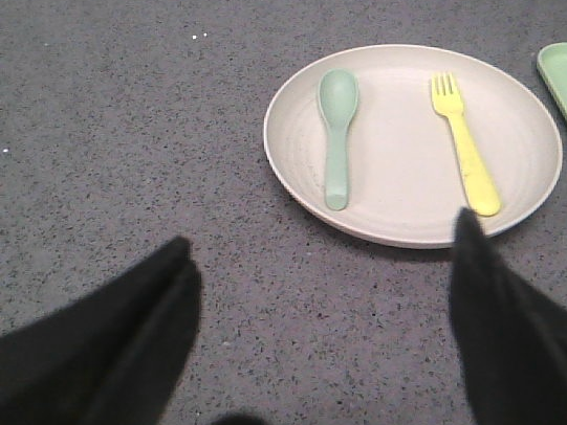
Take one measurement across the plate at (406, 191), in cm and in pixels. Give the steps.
True size ≈ 21.9 cm
Opposite edges: (264, 147), (561, 147)
Apparent size = 561 - 264 = 297 px
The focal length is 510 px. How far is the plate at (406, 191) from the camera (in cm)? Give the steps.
Distance from the camera = focal length × true size / apparent size = 510 × 21.9 / 297 = 37.6 cm
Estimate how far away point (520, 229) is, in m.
0.37
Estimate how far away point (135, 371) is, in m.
0.08
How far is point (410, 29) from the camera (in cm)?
55.5
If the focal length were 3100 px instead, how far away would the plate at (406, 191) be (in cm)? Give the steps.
Distance from the camera = focal length × true size / apparent size = 3100 × 21.9 / 297 = 228.6 cm
